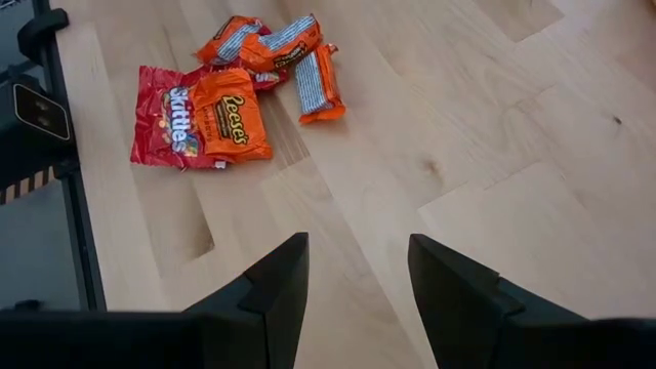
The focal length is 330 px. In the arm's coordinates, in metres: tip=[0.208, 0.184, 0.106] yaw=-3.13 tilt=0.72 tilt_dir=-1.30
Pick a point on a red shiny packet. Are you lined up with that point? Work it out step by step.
Red shiny packet: pixel (169, 145)
Spot straight below the gripper: (386, 270)
Gap right in the picture ~ -0.161 m
Gap up in the picture ~ 0.095 m
Picture right, in the arm's axes = (cos(yaw), sin(yaw)) = (cos(-3.13), sin(-3.13)) = (-1.000, -0.012)
Picture up, in the arm's axes = (-sin(yaw), cos(yaw)) = (0.012, -1.000)
Move = gap right * picture right + gap up * picture up = -0.161 * (-1.000, -0.012) + 0.095 * (0.012, -1.000) = (0.162, -0.093) m
New position = tip + move = (0.208, 0.184) + (0.162, -0.093) = (0.370, 0.091) m
Distance to move = sqrt(0.162**2 + (-0.093)**2) = 0.187 m
Lined up (within 0.02 m)? 0.187 >= 0.02, so no
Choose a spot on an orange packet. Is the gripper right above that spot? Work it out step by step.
Orange packet: pixel (322, 106)
Spot straight below the gripper: (386, 270)
Gap right in the picture ~ -0.042 m
Gap up in the picture ~ 0.121 m
Picture right, in the arm's axes = (cos(yaw), sin(yaw)) = (cos(-3.13), sin(-3.13)) = (-1.000, -0.012)
Picture up, in the arm's axes = (-sin(yaw), cos(yaw)) = (0.012, -1.000)
Move = gap right * picture right + gap up * picture up = -0.042 * (-1.000, -0.012) + 0.121 * (0.012, -1.000) = (0.043, -0.120) m
New position = tip + move = (0.208, 0.184) + (0.043, -0.120) = (0.251, 0.064) m
Distance to move = sqrt(0.043**2 + (-0.120)**2) = 0.127 m
Lined up (within 0.02 m)? 0.127 >= 0.02, so no
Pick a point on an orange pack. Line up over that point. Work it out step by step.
Orange pack: pixel (227, 108)
Spot straight below the gripper: (386, 270)
Gap right in the picture ~ -0.116 m
Gap up in the picture ~ 0.123 m
Picture right, in the arm's axes = (cos(yaw), sin(yaw)) = (cos(-3.13), sin(-3.13)) = (-1.000, -0.012)
Picture up, in the arm's axes = (-sin(yaw), cos(yaw)) = (0.012, -1.000)
Move = gap right * picture right + gap up * picture up = -0.116 * (-1.000, -0.012) + 0.123 * (0.012, -1.000) = (0.117, -0.122) m
New position = tip + move = (0.208, 0.184) + (0.117, -0.122) = (0.325, 0.062) m
Distance to move = sqrt(0.117**2 + (-0.122)**2) = 0.169 m
Lined up to begin with (within 0.02 m)? 0.169 >= 0.02, so no
